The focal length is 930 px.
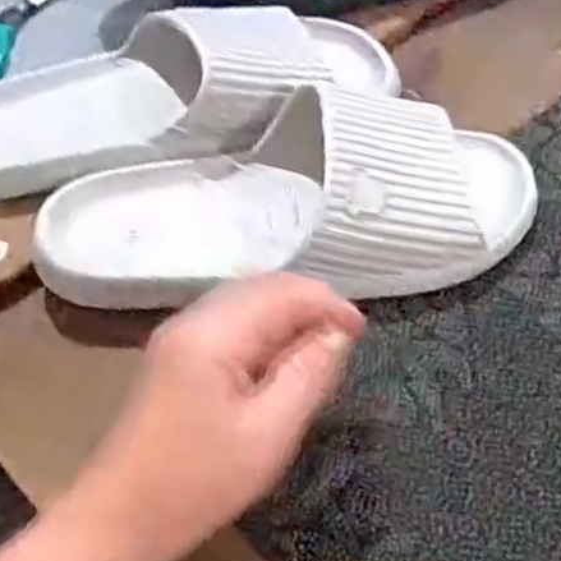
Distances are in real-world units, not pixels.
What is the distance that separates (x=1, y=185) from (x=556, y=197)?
12.08 inches

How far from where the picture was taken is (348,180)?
1.451 feet

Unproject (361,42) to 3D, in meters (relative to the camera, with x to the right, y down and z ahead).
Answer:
(0.049, -0.143, 0.557)

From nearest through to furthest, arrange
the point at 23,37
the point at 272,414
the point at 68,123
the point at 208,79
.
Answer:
the point at 272,414 → the point at 208,79 → the point at 68,123 → the point at 23,37

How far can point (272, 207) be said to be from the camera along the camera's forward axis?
0.495 meters

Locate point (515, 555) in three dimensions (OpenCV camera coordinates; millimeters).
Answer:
(99, 115, 387)

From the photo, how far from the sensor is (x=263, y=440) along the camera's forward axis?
334 mm

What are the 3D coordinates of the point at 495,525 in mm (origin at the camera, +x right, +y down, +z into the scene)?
(92, 105, 395)

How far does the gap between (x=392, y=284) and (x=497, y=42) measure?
21.6 cm

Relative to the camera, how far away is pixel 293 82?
0.496 m

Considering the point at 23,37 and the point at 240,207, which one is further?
the point at 23,37

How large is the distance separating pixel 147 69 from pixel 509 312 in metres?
0.250

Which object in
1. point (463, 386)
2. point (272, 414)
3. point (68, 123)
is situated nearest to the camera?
point (272, 414)

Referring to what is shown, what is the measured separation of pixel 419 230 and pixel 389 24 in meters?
0.186

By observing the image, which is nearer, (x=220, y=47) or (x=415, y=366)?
(x=415, y=366)

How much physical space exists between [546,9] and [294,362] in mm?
350

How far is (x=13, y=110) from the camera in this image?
52.8 cm

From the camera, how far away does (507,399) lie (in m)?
0.433

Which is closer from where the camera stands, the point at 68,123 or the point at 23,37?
the point at 68,123

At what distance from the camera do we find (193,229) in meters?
0.489

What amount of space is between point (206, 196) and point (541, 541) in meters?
0.239

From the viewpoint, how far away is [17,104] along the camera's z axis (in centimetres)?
53.0

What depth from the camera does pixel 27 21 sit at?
629 millimetres
